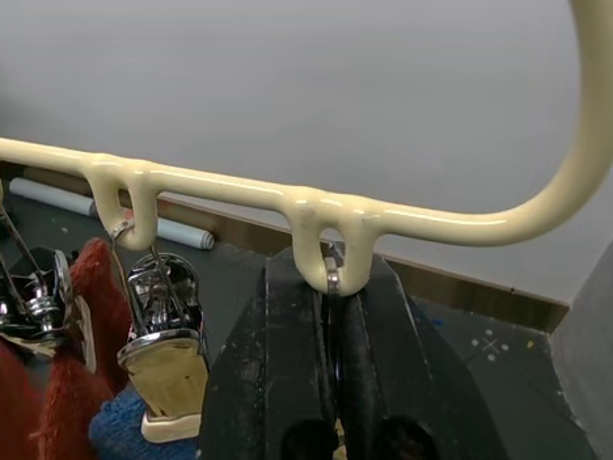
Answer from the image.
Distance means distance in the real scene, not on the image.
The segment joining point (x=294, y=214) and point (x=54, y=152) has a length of 5 cm.
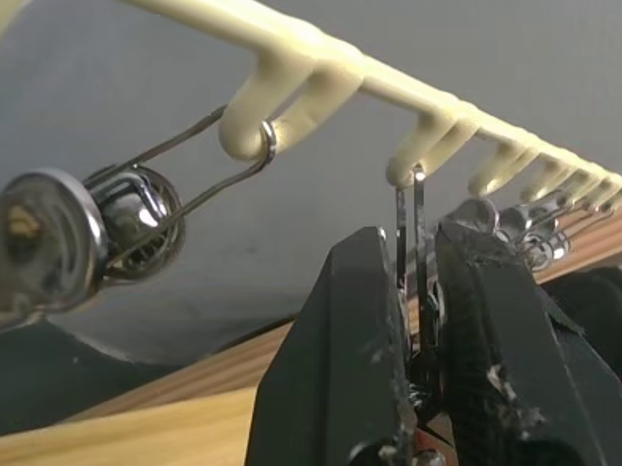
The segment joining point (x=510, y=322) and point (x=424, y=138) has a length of 5 cm.
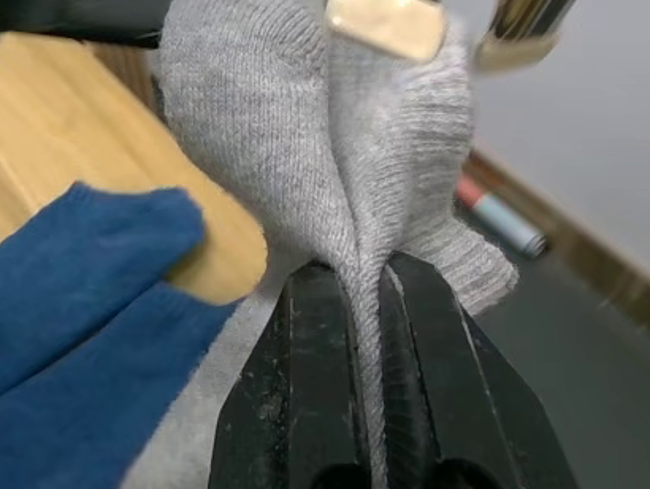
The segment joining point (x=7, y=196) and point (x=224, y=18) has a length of 32 cm.
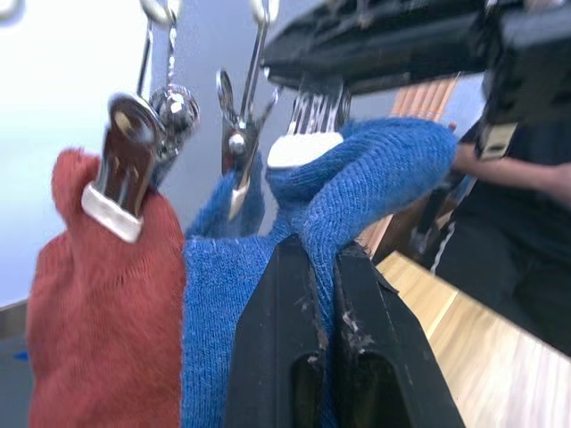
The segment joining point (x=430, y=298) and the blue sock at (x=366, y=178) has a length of 39 cm.
